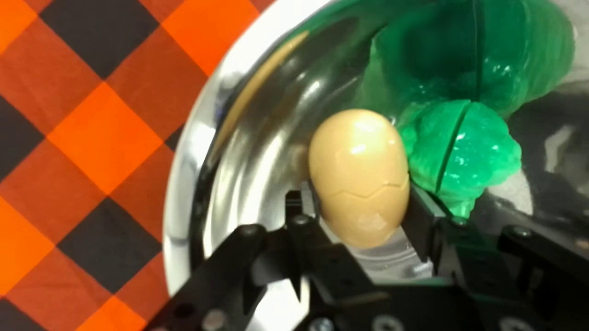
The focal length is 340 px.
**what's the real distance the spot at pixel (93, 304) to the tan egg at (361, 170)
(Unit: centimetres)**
16.7 cm

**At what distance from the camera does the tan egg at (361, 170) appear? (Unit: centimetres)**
13.4 cm

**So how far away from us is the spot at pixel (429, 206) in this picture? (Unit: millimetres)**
140 mm

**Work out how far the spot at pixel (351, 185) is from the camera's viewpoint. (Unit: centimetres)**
13.5 cm

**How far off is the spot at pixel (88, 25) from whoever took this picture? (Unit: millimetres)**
168 mm

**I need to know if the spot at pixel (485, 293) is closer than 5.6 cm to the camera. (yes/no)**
No

